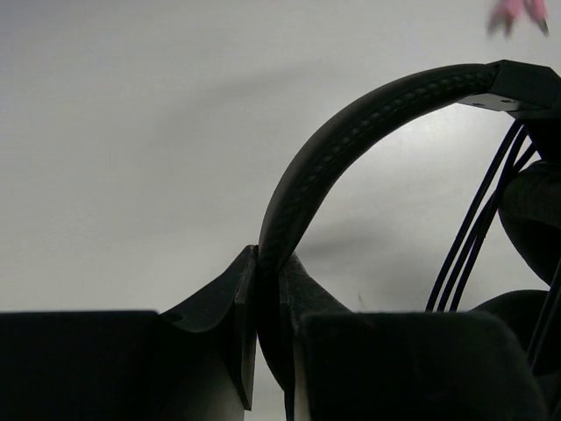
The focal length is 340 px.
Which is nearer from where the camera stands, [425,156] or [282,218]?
[282,218]

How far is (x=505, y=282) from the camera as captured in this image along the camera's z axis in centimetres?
29.5

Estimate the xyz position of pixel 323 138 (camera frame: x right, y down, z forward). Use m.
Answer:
(0.012, -0.024, 0.105)

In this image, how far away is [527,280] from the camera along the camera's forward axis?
29.3 cm

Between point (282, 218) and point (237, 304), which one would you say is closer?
point (237, 304)

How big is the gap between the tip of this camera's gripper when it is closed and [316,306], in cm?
7.0

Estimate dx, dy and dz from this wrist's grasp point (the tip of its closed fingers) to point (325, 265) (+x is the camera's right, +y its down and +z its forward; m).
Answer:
(0.044, 0.029, 0.159)

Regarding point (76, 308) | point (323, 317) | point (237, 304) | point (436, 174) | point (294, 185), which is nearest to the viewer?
point (323, 317)

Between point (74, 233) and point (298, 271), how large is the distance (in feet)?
0.992

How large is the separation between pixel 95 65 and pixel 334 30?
0.769 ft

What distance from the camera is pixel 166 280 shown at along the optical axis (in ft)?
1.053

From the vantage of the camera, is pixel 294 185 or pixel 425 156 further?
pixel 425 156

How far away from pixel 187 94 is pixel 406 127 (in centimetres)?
20.6

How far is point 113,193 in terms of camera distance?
0.328 m

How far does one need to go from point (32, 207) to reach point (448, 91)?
0.378m

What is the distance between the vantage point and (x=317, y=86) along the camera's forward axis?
1.030ft

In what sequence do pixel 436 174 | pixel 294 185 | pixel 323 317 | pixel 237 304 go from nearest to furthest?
pixel 323 317 < pixel 237 304 < pixel 294 185 < pixel 436 174

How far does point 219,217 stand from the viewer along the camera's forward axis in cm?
31.8

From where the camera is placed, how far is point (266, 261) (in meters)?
0.112

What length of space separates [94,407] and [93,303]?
1.139 feet

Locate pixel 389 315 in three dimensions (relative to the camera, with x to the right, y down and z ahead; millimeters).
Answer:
(11, 10, 34)

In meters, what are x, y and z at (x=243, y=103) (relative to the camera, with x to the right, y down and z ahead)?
(-0.037, -0.105, 0.320)

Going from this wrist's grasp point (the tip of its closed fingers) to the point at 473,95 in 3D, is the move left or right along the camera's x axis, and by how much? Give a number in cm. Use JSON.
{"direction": "right", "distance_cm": 6.5}

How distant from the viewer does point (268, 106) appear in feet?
1.041

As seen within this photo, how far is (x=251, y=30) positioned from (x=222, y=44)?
3.0 cm

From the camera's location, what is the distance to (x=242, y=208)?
0.317 m

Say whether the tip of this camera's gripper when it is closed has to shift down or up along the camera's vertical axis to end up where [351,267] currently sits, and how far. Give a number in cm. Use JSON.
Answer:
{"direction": "down", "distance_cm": 3.0}
